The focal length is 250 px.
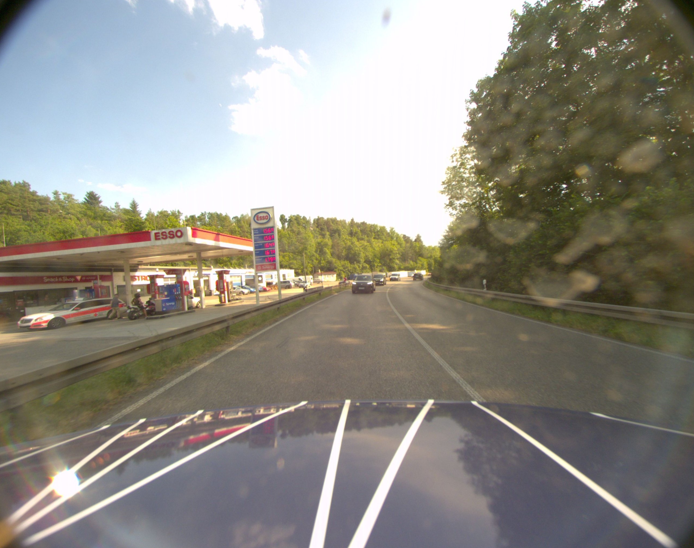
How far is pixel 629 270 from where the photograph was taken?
21.8 feet

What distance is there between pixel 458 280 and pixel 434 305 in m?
10.9

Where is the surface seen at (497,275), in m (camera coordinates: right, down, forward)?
(9.55, 0.11, 15.51)

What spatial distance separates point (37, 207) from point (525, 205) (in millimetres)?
118712

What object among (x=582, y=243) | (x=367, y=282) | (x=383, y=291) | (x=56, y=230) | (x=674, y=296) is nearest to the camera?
(x=674, y=296)

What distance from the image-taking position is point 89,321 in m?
16.8

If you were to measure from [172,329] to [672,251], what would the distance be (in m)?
18.0

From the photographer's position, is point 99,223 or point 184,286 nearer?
point 184,286

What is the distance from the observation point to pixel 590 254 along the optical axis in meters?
8.57

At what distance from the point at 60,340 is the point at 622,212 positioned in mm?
23867

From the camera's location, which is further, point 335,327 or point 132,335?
point 132,335

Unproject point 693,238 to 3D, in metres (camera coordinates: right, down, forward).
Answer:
(8.39, -0.84, 5.90)

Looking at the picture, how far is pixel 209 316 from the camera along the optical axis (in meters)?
16.2

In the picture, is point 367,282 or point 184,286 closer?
point 184,286

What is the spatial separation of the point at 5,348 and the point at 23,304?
41.2 feet

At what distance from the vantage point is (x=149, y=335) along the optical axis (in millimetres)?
10880

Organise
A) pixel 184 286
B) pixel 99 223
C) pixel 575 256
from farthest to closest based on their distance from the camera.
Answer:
1. pixel 99 223
2. pixel 184 286
3. pixel 575 256

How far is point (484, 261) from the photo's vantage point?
15713 mm

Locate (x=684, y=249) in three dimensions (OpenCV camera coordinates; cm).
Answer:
(837, -59, 604)

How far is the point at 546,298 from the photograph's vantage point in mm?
9716

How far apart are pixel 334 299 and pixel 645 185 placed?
1579 cm

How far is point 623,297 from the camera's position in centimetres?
760

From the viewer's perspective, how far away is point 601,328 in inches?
243
